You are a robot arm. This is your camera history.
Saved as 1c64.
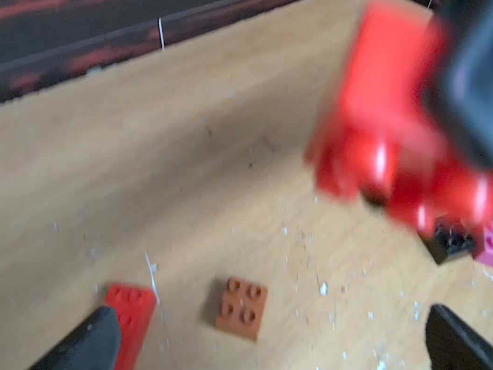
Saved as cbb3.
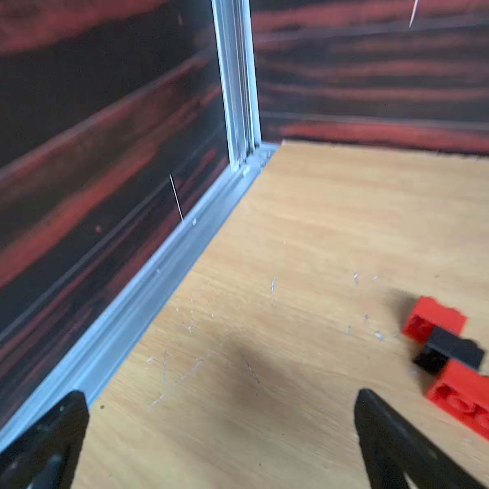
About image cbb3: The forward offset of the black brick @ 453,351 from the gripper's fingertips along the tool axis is 7.6 centimetres.
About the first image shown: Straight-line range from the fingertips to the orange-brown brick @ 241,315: 14.2 centimetres.
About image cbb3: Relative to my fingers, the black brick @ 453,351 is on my right.
